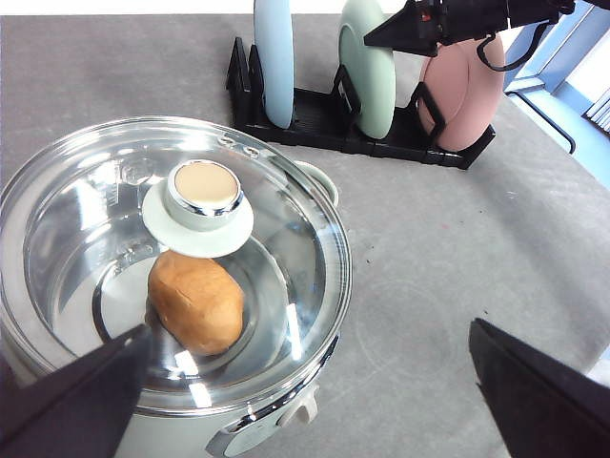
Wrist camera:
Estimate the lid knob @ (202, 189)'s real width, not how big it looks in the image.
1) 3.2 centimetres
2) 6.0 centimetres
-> 2)
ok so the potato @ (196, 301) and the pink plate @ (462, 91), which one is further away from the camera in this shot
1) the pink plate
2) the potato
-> 1)
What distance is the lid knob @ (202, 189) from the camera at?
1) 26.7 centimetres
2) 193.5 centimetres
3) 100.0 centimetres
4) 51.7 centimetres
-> 1)
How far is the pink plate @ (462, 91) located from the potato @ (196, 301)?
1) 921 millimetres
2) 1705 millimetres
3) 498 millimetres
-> 3)
